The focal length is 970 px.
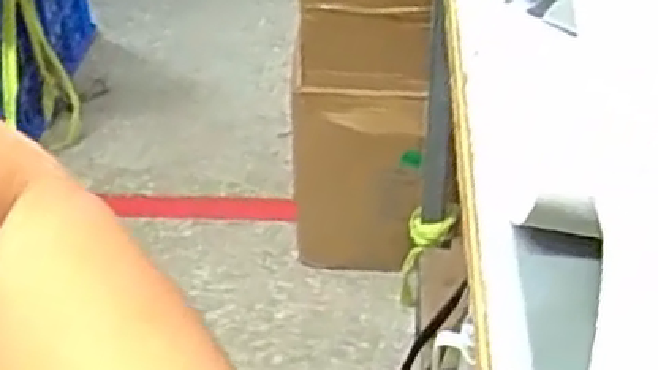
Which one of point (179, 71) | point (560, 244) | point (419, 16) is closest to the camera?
point (560, 244)

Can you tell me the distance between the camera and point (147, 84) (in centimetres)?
179.7

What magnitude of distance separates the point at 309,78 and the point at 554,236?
0.845m

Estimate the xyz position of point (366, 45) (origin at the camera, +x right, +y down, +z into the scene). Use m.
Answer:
(0.046, -0.172, 1.192)

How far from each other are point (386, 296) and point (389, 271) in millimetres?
39

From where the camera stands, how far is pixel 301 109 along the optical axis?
125.8 cm

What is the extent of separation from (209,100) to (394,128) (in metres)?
0.594

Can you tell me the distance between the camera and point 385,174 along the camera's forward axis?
129.8 centimetres

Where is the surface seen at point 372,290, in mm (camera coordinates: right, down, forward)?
(62, 152, 1415)

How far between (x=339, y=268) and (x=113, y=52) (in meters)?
0.695

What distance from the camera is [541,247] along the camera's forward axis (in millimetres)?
410

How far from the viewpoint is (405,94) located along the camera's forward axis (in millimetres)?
1224

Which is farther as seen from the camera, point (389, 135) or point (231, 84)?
point (231, 84)

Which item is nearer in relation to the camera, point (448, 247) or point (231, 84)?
point (448, 247)

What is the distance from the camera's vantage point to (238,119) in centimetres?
168.5

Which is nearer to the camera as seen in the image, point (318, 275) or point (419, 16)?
point (419, 16)

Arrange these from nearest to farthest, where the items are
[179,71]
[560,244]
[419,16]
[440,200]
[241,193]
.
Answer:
[560,244] → [419,16] → [440,200] → [241,193] → [179,71]

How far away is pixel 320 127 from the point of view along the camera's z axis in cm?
126.3

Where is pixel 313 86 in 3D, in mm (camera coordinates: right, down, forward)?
(-19, -125, 1229)

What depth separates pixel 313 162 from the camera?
4.325ft

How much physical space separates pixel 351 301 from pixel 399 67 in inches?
14.25

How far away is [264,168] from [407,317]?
1.230 feet

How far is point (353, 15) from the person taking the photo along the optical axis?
1.168m
